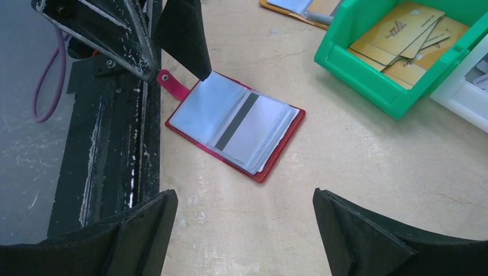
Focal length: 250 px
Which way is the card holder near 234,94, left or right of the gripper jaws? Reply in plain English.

Left, I think.

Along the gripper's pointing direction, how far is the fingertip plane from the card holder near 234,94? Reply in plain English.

Approximately 19 cm.

